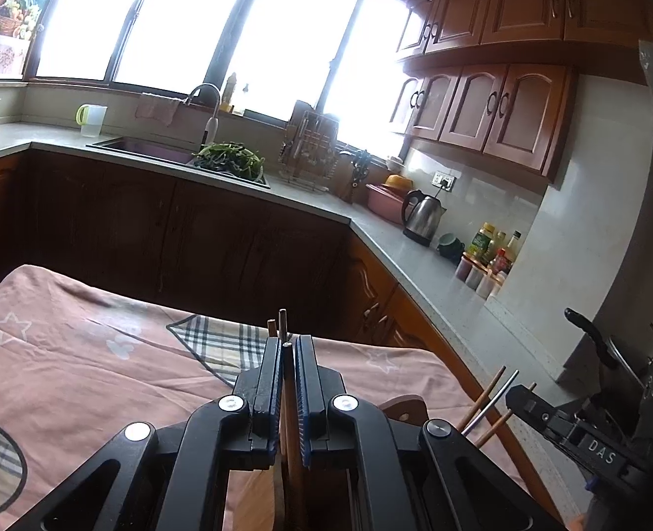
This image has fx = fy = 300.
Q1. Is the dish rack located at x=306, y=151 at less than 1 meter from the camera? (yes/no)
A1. no

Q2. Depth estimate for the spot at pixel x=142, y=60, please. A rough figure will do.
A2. Around 1.3 meters.

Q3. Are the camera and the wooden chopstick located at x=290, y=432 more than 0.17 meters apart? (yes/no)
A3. no

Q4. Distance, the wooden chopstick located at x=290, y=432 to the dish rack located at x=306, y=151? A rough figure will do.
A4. It comes to 1.5 meters.

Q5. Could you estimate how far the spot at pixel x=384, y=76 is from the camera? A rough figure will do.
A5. I'd say 1.7 meters.

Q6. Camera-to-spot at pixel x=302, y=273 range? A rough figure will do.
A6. It's roughly 1.3 meters from the lens.

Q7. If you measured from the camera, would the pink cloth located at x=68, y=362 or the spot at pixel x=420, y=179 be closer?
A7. It's the pink cloth located at x=68, y=362.

